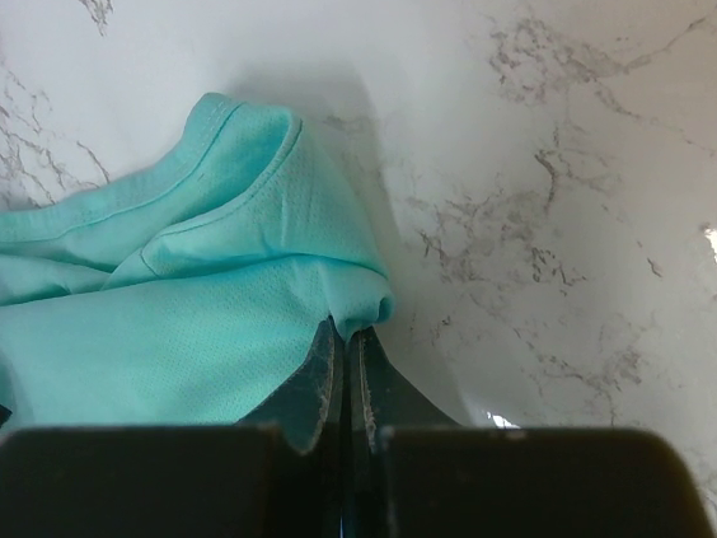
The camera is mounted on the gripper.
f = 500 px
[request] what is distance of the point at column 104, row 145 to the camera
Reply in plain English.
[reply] 19.3 cm or so.
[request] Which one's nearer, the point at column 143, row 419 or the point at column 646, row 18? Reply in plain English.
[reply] I'd say the point at column 646, row 18.
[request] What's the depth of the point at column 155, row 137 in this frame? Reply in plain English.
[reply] Roughly 17.8 cm.
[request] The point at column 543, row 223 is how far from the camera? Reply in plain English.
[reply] The point at column 543, row 223 sits about 12.1 cm away.
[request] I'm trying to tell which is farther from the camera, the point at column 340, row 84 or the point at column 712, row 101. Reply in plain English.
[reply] Probably the point at column 340, row 84.
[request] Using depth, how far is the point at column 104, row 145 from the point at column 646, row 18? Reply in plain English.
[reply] Best guess: 18.3 cm.
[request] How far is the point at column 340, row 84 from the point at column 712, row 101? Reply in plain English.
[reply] My estimate is 8.8 cm.
